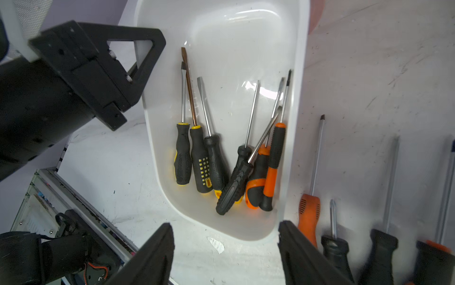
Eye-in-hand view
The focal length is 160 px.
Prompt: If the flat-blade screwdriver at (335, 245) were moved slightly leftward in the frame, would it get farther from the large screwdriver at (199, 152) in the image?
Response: no

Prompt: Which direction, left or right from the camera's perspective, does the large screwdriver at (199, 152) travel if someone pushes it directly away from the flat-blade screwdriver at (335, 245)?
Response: left

